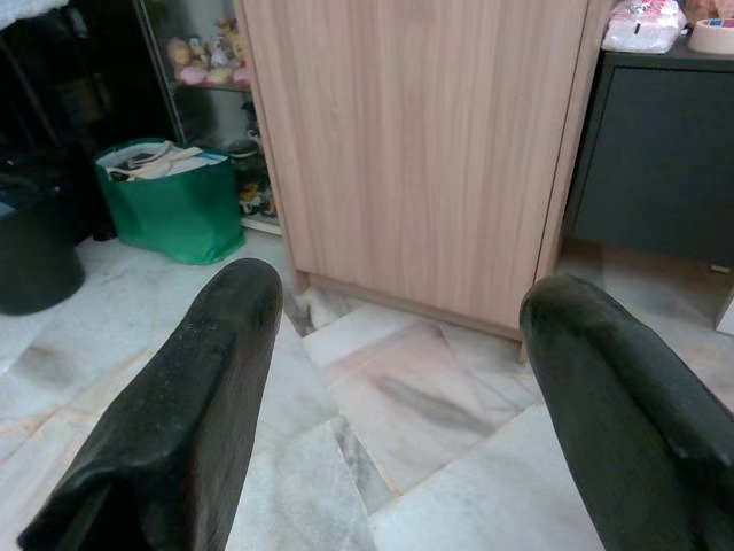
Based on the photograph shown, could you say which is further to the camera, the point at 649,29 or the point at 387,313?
the point at 387,313

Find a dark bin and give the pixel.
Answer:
(33, 248)

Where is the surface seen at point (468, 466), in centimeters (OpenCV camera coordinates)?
(17.0, 33.4, 80.6)

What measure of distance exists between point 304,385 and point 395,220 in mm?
385

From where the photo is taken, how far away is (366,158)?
2.818 feet

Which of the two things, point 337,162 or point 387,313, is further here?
point 387,313

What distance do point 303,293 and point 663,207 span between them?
806mm

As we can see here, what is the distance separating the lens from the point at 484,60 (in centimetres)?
66.6

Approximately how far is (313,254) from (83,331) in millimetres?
613

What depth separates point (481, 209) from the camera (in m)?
0.809

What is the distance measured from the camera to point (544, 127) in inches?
26.90

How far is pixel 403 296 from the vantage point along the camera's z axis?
102.0 centimetres

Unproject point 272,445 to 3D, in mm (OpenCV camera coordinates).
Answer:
(-182, 317, 856)

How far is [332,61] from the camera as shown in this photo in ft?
2.547

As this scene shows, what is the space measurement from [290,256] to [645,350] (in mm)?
1076

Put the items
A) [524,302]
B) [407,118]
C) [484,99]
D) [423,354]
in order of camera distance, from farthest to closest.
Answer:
[423,354] → [407,118] → [484,99] → [524,302]

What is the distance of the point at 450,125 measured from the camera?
0.749 m

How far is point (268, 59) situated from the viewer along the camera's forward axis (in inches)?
32.68
